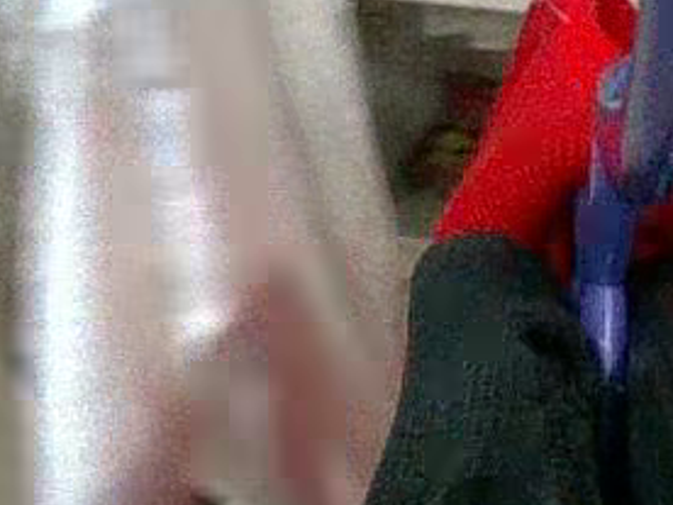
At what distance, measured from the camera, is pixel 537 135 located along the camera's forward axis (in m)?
0.09

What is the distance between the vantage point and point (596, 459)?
7.0 centimetres

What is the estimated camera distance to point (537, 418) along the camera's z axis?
0.06 metres

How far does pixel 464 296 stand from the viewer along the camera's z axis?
0.252 feet

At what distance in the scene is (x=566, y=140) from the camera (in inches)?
3.53

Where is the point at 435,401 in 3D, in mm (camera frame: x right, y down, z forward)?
(7, 10, 67)

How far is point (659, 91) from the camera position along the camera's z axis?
0.06 metres

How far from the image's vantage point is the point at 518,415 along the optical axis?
2.50 inches

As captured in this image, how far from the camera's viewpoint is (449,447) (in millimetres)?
63

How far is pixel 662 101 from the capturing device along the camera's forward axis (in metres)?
0.06
